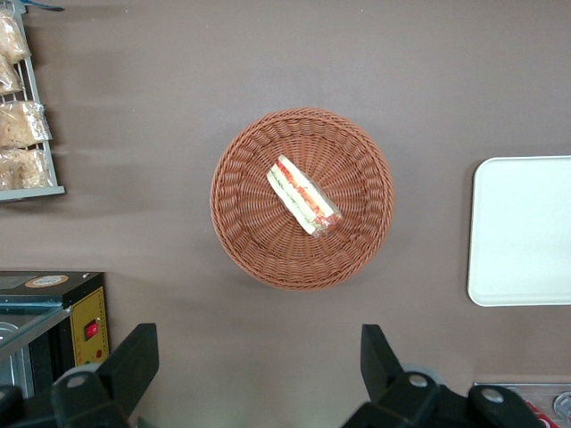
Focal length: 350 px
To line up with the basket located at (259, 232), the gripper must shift left.
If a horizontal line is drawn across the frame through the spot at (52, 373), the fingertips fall above it.
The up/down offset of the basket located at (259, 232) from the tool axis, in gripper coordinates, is 0.045 meters down.
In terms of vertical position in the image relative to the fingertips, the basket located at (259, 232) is further up.
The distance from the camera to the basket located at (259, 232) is 0.606 meters.
